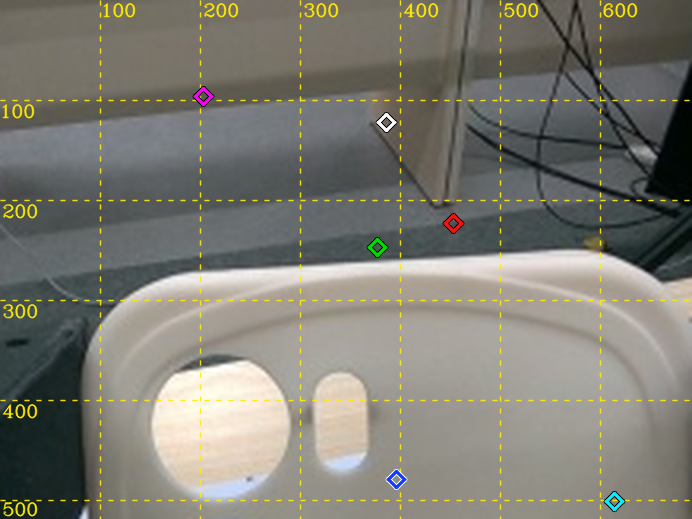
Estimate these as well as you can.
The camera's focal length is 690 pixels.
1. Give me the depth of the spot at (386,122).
Approximately 2.02 metres.
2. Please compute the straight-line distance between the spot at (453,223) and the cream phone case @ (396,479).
Estimated: 1.64 metres.
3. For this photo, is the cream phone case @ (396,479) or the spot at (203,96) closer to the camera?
Should be the cream phone case @ (396,479).
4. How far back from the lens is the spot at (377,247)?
1.63 metres.
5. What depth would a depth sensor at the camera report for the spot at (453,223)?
Maybe 1.70 metres.
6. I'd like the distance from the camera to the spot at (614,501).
Somewhere near 0.09 metres.
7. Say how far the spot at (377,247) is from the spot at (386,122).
Around 0.54 metres, point to point.
